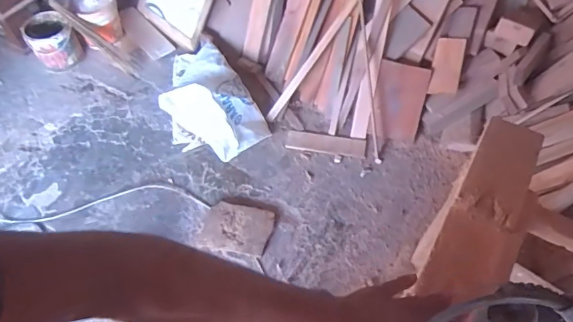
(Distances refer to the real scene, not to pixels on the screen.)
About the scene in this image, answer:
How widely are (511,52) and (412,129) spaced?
1.470ft

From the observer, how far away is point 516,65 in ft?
5.255

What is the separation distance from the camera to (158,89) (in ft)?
6.209

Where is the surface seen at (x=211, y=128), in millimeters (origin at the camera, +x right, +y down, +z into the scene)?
(-277, -119, 1674)

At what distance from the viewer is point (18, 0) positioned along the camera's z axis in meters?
1.822

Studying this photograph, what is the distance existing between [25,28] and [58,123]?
18.34 inches

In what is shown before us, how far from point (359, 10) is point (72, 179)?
124.2cm

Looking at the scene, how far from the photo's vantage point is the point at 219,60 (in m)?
1.847

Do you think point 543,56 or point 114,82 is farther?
point 114,82

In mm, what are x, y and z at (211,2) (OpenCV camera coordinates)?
(-318, -674, 1920)

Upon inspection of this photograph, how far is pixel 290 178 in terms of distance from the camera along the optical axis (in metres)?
1.678

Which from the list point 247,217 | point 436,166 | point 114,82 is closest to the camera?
point 247,217

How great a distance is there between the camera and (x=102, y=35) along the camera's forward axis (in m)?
1.896

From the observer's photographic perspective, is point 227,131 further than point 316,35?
No

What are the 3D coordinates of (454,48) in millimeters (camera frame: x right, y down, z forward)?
(632, -425, 1703)

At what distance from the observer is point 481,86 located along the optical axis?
171.9 centimetres

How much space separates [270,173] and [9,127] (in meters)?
1.036

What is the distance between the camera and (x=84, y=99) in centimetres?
185.7

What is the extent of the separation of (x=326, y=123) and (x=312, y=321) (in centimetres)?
143.8

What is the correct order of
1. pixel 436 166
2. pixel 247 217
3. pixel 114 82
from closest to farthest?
pixel 247 217 < pixel 436 166 < pixel 114 82

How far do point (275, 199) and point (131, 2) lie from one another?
49.52 inches

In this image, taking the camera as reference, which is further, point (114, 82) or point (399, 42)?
point (114, 82)

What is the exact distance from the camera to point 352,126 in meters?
1.786
